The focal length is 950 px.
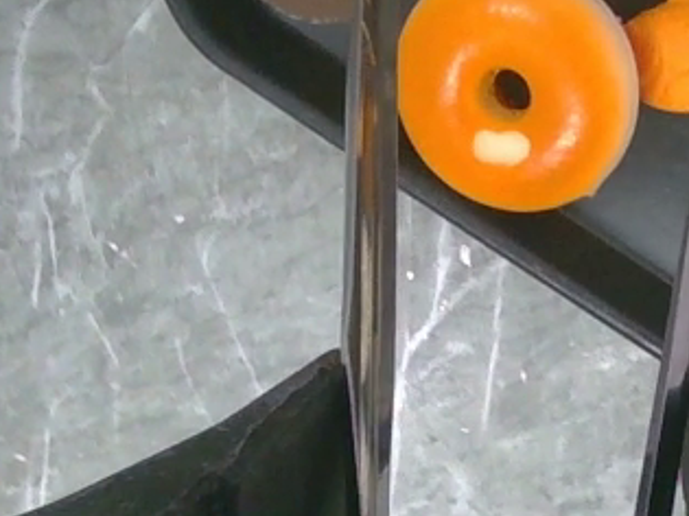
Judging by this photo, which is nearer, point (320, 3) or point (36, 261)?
point (320, 3)

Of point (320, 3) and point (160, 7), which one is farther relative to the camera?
point (160, 7)

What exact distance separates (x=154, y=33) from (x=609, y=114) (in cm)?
14.9

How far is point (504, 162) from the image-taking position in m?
0.254

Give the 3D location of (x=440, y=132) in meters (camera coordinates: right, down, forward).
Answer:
(0.027, -0.035, 0.261)

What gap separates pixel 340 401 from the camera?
0.133 m

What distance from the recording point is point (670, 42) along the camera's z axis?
24.3cm

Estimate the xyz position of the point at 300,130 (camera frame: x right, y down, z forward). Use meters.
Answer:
(-0.012, -0.040, 0.308)

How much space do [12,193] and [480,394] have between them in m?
0.171

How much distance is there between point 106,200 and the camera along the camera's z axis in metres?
0.337

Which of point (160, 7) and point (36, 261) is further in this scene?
point (36, 261)

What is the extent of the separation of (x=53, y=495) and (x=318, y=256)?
0.148m

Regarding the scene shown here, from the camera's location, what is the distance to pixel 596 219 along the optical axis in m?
0.285

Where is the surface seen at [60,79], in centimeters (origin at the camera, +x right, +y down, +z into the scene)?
(-8.8, -5.7, 32.8)

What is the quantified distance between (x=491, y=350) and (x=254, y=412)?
0.201 meters

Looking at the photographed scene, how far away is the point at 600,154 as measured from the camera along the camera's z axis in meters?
0.244

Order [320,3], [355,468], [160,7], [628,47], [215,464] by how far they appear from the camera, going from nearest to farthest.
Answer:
1. [215,464]
2. [355,468]
3. [628,47]
4. [320,3]
5. [160,7]

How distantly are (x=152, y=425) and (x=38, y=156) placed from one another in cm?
10.1

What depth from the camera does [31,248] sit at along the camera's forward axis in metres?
0.352

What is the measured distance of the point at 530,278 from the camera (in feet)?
0.981

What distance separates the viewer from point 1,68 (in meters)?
0.334

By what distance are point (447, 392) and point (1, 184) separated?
164mm

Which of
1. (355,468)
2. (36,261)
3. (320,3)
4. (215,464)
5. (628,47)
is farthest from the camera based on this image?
(36,261)
